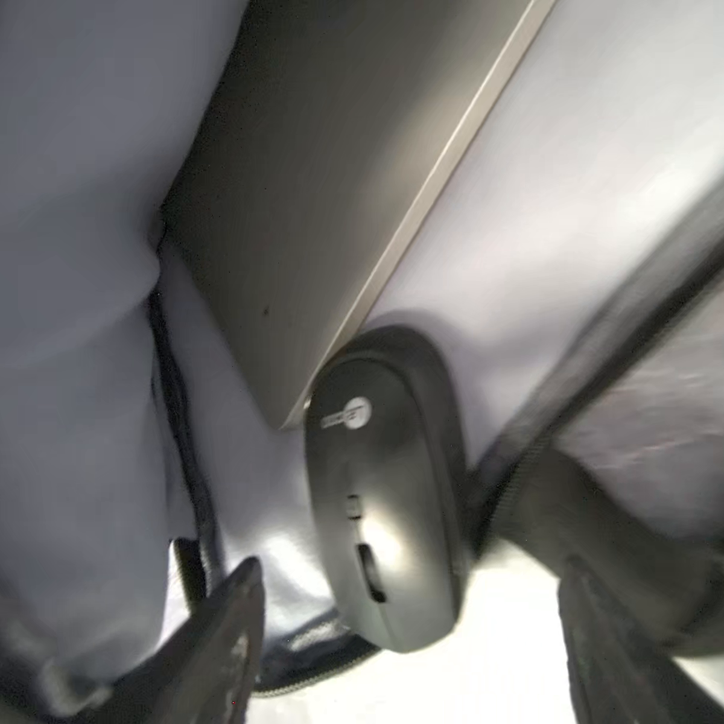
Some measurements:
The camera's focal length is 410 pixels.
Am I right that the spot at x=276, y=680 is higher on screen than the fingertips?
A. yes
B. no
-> B
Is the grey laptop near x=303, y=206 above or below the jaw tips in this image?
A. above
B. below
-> A
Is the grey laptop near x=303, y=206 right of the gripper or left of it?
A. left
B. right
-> A
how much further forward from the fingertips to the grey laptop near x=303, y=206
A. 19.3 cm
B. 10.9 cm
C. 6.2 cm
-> B
